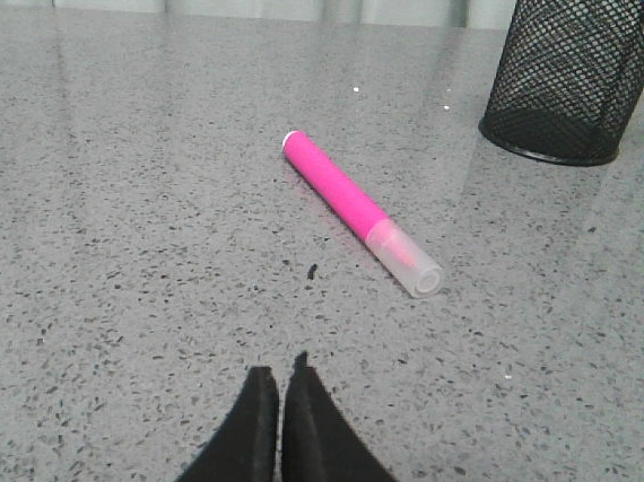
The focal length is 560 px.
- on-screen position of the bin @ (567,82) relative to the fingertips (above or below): Above.
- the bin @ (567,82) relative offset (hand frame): Right by 6.2 inches, then up by 1.9 inches, then forward by 8.6 inches.
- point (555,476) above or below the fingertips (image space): Below.
